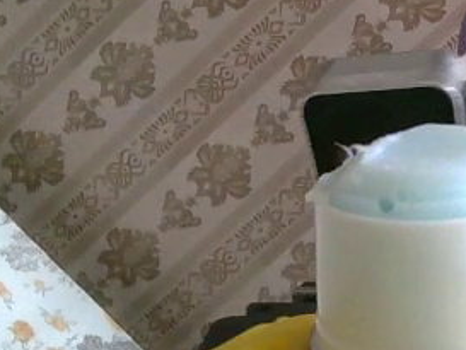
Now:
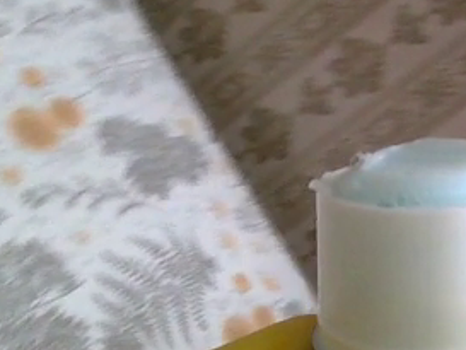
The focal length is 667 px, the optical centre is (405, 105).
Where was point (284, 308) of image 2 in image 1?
[80, 345]
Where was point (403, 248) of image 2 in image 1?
moved
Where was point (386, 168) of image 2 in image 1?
moved
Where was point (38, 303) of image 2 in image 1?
out of view
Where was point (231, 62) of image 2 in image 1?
out of view
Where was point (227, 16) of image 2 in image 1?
out of view
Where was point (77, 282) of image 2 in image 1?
out of view
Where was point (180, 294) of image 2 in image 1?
out of view
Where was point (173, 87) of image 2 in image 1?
out of view
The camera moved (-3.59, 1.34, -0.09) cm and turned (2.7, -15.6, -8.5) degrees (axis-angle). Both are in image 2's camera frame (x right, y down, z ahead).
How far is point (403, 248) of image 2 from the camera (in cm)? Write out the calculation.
Same point in image 1: it moved, so can't triangulate
Depth ≈ 6.5 cm
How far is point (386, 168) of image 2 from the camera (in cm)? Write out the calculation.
Same point in image 1: it moved, so can't triangulate
Depth ≈ 7.0 cm
